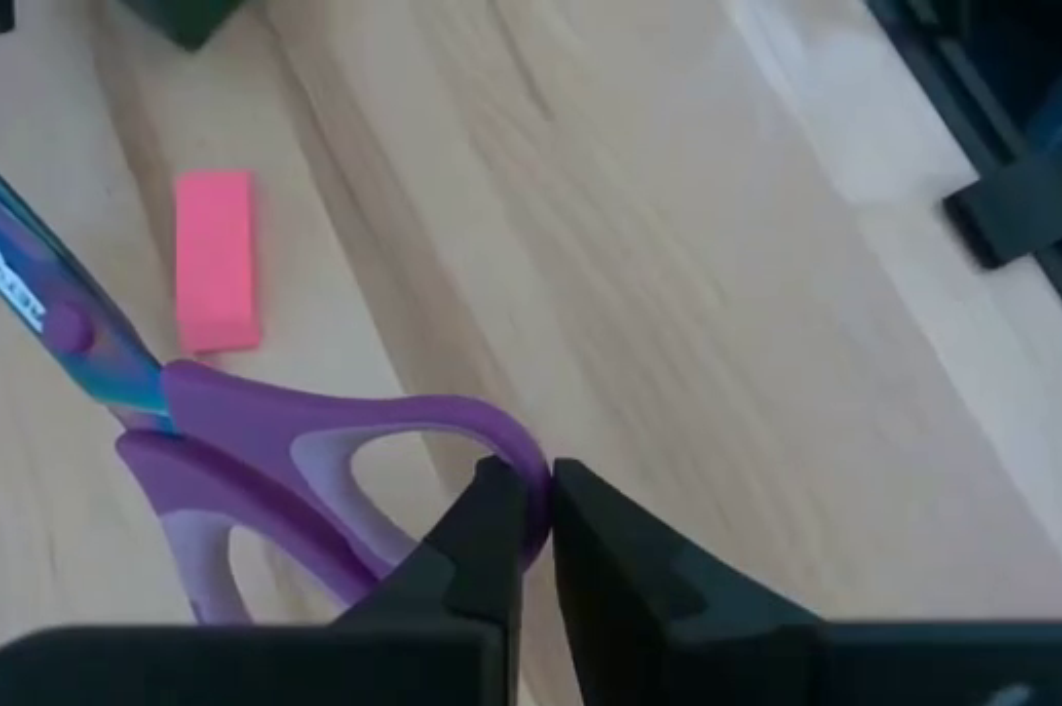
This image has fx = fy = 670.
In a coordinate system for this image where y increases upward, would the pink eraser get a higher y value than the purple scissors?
Yes.
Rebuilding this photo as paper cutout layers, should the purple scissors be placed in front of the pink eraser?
Yes.
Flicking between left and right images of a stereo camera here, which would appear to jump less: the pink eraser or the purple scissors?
The pink eraser.
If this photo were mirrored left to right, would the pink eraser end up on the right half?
Yes.
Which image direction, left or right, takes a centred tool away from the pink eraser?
Right.
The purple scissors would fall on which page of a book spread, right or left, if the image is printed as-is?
Left.
